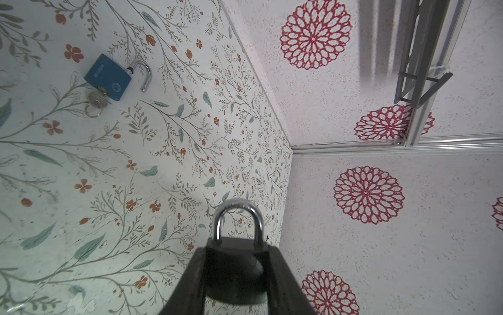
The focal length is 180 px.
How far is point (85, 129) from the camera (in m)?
0.200
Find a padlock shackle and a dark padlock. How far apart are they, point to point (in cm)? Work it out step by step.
Padlock shackle: at (259, 237), depth ~ 9.0 cm
Dark padlock: at (236, 280), depth ~ 8.3 cm
Gap across the image ~ 1.9 cm
Depth gap = 9.0 - 8.3 = 0.7 cm
Distance = sqrt(gap across the image**2 + depth gap**2) = sqrt(1.9**2 + 0.7**2) = 2.0 cm
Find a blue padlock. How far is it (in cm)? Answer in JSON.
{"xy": [107, 75], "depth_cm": 20.8}
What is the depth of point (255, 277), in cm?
8.3
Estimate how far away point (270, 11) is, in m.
0.443
